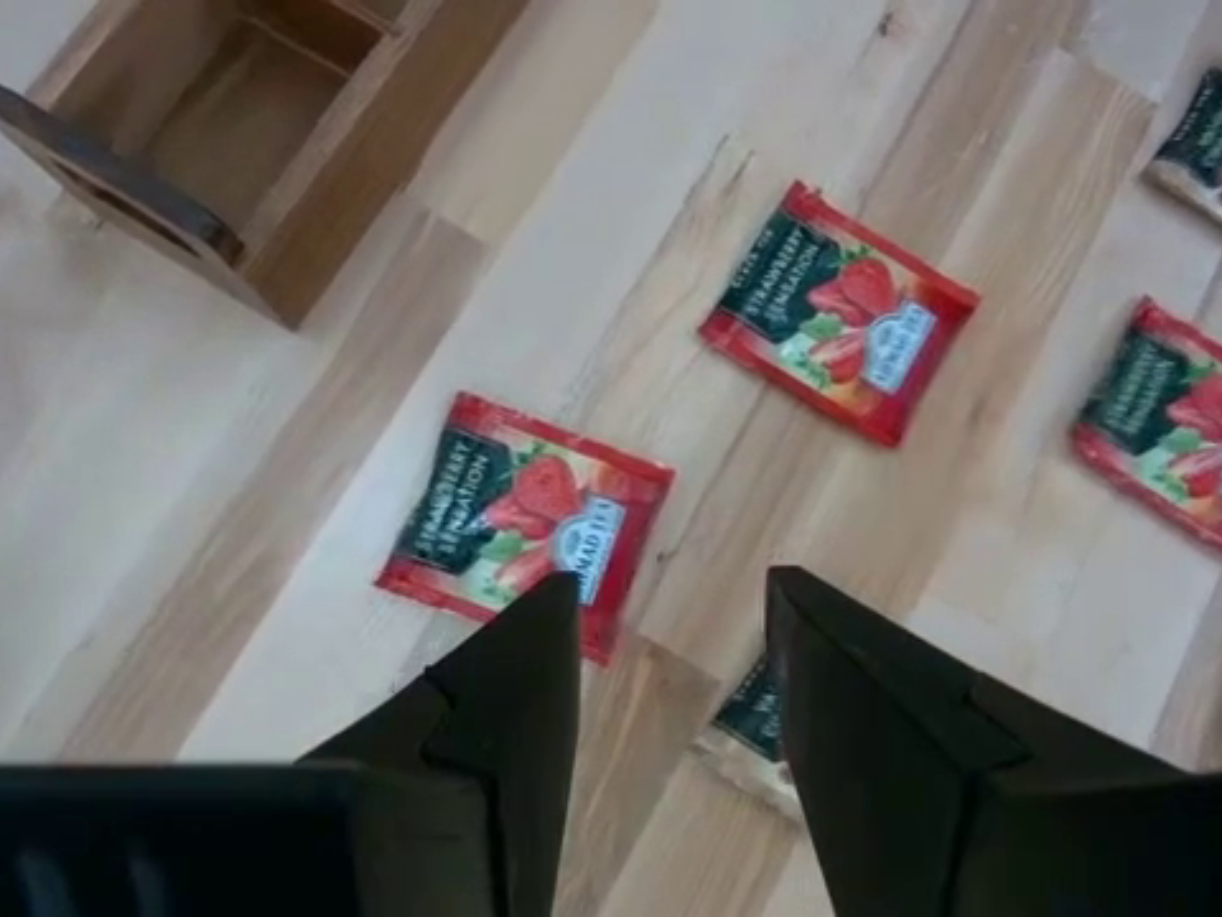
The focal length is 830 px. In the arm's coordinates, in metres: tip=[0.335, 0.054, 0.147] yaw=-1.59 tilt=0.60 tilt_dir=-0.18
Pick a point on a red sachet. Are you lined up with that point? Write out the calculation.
Red sachet: at (520, 505)
Spot straight below the gripper: (584, 647)
Offset right in the image ≈ -0.021 m
Offset up in the image ≈ 0.043 m
Image right, in the arm's axes = (cos(yaw), sin(yaw)) = (cos(-1.59), sin(-1.59)) = (-0.019, -1.000)
Image up, in the arm's axes = (-sin(yaw), cos(yaw)) = (1.000, -0.019)
Move = offset right × image right + offset up × image up = -0.021 × (-0.019, -1.000) + 0.043 × (1.000, -0.019) = (0.043, 0.020) m
New position = tip + move = (0.335, 0.054) + (0.043, 0.020) = (0.378, 0.074) m
Length of the move = √(0.043² + 0.020²) = 0.047 m
Lined up (within 0.02 m)? 0.047 ≥ 0.02, so no
